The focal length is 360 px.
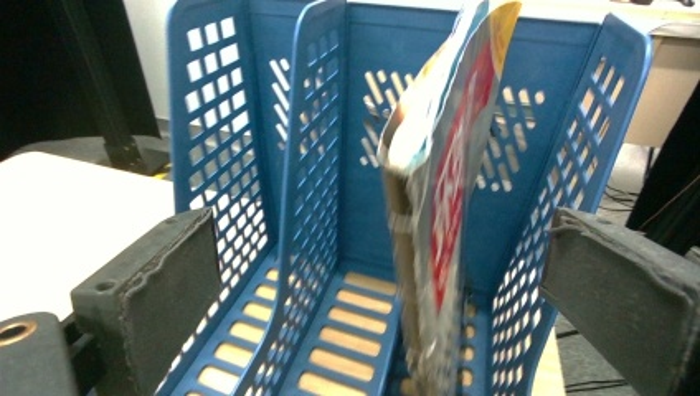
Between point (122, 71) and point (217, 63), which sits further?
point (122, 71)

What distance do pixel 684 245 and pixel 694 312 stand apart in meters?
1.391

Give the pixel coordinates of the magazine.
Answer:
[443,198]

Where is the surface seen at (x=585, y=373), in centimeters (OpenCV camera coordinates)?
(67.4, 50.3, 101.5)

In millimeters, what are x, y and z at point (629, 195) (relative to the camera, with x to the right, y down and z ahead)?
(1201, -10, 1521)

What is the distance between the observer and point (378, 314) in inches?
13.97

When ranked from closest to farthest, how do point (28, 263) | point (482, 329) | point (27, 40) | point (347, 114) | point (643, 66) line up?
point (643, 66) < point (347, 114) < point (482, 329) < point (28, 263) < point (27, 40)

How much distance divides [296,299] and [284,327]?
23mm

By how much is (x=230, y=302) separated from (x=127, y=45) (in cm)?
140.7

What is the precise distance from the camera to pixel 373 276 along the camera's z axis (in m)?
0.393

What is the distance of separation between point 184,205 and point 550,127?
26.9 centimetres

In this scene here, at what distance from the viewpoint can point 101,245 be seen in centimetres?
42.7

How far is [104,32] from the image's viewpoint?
131.7 centimetres

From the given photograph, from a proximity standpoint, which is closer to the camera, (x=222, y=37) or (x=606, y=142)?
(x=606, y=142)

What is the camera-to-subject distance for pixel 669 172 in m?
1.038

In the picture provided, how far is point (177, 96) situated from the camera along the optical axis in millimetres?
229

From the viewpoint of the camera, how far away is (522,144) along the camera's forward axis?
0.271 metres

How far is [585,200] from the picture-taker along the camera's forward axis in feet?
0.609
